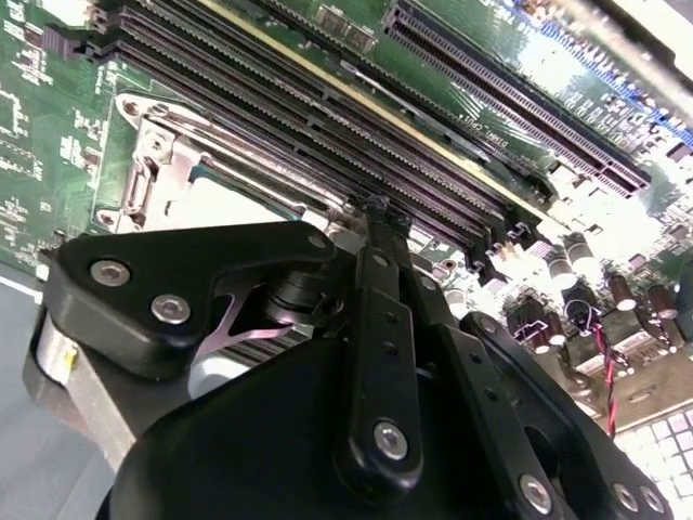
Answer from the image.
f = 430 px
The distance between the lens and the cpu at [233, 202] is fifteen centimetres.
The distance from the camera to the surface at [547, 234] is fourteen centimetres.
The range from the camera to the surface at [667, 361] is sixteen centimetres.
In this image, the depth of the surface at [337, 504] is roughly six centimetres.
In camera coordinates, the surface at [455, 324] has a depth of eleven centimetres.
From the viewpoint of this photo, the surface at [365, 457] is six centimetres away.
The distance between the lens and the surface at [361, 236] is fourteen centimetres.
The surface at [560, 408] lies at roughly nine centimetres from the camera.
